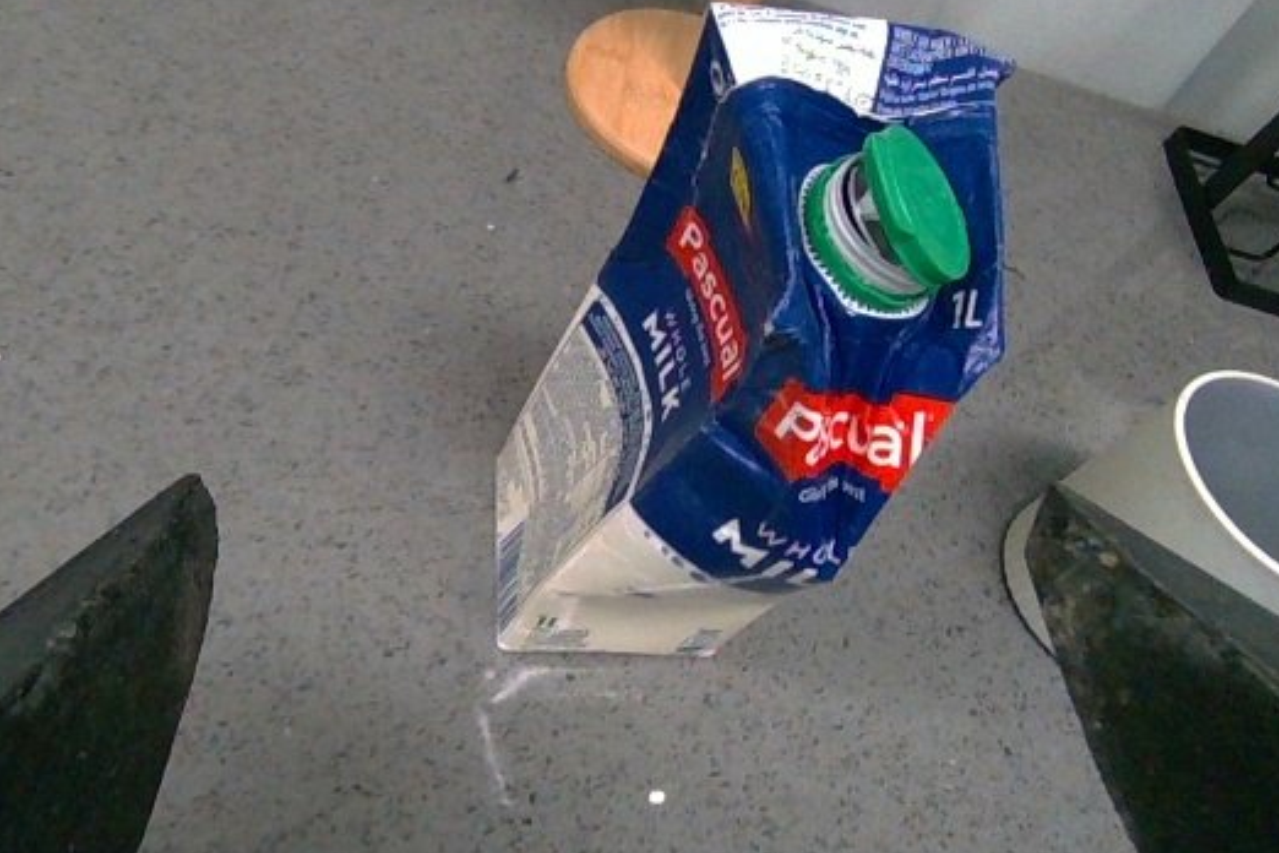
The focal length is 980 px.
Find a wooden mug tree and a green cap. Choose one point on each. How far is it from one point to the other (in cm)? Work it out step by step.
Wooden mug tree: pixel (628, 64), depth ≈ 49.1 cm
Green cap: pixel (915, 202), depth ≈ 17.0 cm
Difference in the image plane ≈ 11.5 cm
Depth difference = 49.1 - 17.0 = 32.1 cm
Total distance = sqrt(difference in the image plane^2 + depth difference^2) = sqrt(11.5^2 + 32.1^2) = 34.1 cm
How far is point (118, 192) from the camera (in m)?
0.38
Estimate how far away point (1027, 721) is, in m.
0.34
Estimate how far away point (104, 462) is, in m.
0.31
